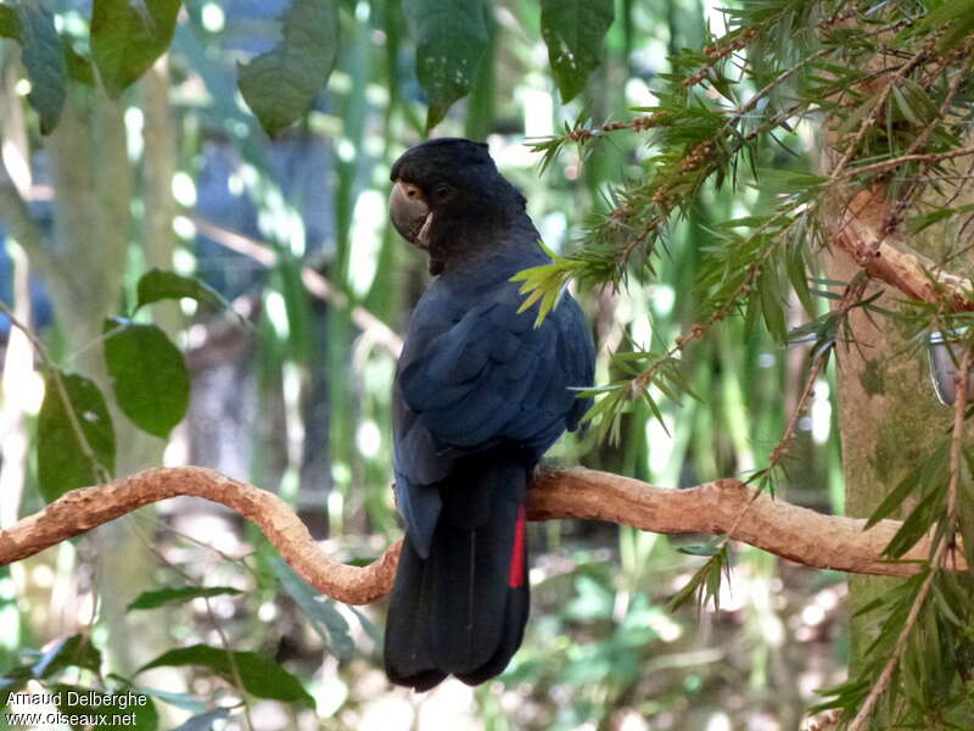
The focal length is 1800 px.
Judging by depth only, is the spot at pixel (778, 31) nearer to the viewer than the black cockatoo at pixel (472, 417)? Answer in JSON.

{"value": true}

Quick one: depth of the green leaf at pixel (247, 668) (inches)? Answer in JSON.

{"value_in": 71.5}

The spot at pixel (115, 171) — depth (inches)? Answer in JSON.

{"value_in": 100.1}

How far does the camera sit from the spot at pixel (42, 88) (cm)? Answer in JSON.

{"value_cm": 160.4}

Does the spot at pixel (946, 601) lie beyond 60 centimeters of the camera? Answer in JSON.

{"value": true}

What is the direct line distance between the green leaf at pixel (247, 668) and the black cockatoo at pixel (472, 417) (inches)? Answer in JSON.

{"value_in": 13.9}

